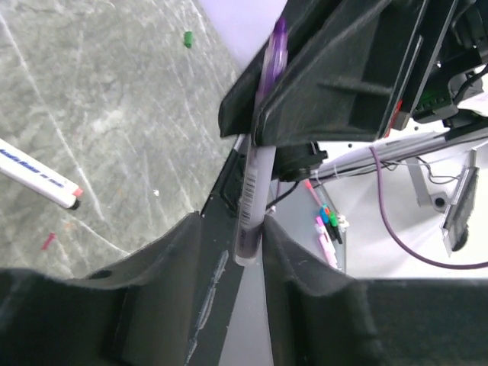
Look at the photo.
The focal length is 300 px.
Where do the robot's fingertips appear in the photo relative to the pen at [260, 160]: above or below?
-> Below.
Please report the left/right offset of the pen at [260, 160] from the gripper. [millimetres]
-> Right by 13 millimetres.
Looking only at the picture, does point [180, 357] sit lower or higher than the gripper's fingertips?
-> Lower.
